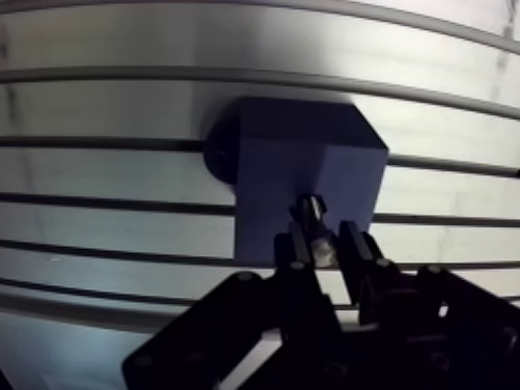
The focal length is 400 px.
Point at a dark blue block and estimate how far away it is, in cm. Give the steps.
Pixel: (313, 149)
Endpoints: (237, 180), (379, 184)
Apparent size = √((379 − 237)² + (184 − 180)²) = 142 px
Physical size ≈ 7.3 cm
Depth = focal length × physical size / apparent size = 400 × 7.3 / 142 = 20.6 cm
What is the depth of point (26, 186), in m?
0.28
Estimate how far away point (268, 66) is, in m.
0.23
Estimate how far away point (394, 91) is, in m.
0.25
